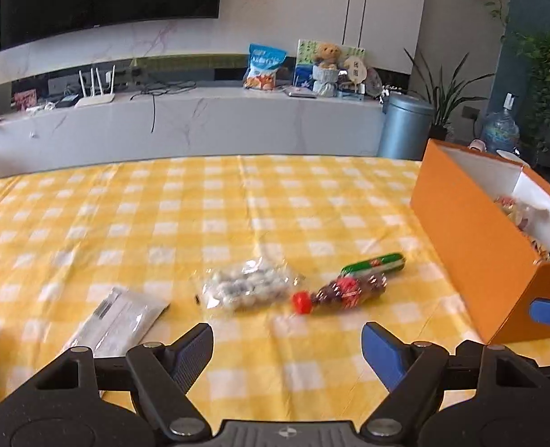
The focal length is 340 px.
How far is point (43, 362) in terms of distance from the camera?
0.226 m

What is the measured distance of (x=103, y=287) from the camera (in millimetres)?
312

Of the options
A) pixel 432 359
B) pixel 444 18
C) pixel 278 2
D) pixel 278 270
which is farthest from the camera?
pixel 444 18

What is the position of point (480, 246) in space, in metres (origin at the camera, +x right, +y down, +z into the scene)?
(0.223, 0.021, 0.315)

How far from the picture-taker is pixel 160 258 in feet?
1.177

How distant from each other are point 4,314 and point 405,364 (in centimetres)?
37.2

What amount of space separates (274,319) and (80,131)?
5.044 feet

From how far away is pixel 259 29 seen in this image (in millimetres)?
1547

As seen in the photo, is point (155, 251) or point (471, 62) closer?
point (155, 251)

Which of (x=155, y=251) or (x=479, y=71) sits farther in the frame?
(x=479, y=71)

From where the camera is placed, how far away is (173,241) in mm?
387

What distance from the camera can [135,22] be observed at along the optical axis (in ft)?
4.537

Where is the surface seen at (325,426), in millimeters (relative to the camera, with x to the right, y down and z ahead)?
(10, 40, 57)

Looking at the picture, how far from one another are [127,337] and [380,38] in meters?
1.986

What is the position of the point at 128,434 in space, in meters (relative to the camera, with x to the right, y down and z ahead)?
(-0.029, 0.040, 0.051)

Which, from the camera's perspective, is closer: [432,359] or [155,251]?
[432,359]

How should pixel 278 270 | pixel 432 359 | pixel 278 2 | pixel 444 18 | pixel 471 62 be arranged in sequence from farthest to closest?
pixel 471 62
pixel 444 18
pixel 278 2
pixel 278 270
pixel 432 359

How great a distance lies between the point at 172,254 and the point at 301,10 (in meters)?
1.664

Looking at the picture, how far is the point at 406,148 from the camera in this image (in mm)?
1588

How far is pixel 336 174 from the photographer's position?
58.4 centimetres

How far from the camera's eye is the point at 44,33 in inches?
46.64

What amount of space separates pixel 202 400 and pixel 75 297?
0.177m

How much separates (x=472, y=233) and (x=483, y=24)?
2.264 meters
